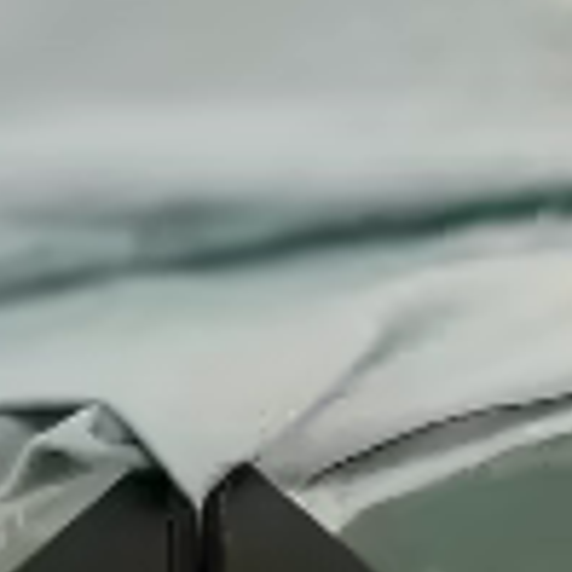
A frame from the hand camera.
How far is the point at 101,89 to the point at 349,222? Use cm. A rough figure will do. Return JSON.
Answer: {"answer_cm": 10}
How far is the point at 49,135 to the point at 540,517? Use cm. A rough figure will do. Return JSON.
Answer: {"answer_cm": 22}
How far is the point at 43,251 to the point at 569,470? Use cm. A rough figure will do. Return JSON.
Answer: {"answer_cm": 22}
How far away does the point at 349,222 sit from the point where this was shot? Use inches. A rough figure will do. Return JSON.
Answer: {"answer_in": 17}
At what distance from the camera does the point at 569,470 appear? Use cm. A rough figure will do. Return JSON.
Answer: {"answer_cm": 48}
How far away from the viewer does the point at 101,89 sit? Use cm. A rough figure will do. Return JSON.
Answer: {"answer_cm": 36}
